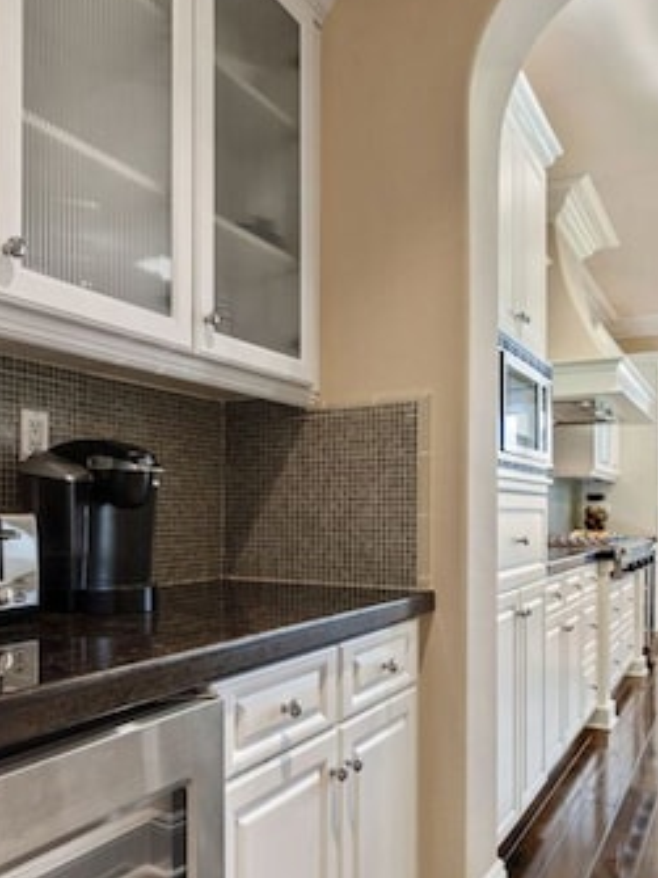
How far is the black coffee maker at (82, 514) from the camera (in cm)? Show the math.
Endpoints: (89, 438), (89, 611)
Physical span: about 33.1 cm
Span in the image = 611 - 438 = 173 px
Focal length: about 750 px
Distance = focal length * physical span / span in the image = 750 * 33.1 / 173 = 143.5 cm
